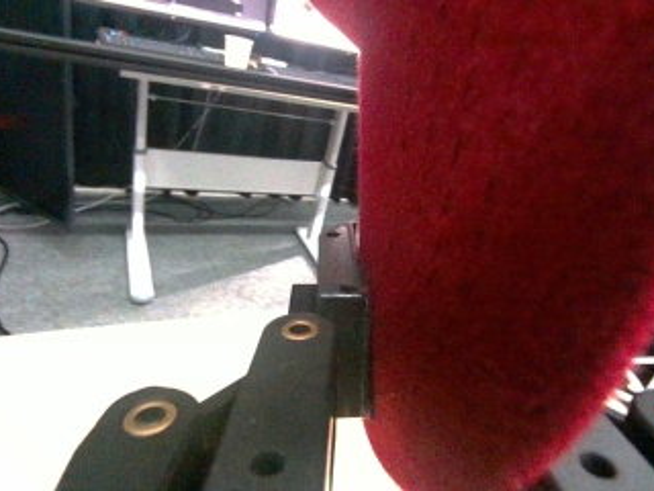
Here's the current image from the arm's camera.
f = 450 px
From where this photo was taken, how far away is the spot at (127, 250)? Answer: 1.59 m
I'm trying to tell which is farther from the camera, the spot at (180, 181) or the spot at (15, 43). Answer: the spot at (180, 181)
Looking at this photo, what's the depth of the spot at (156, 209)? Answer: 1.92 m
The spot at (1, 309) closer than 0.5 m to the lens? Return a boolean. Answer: false
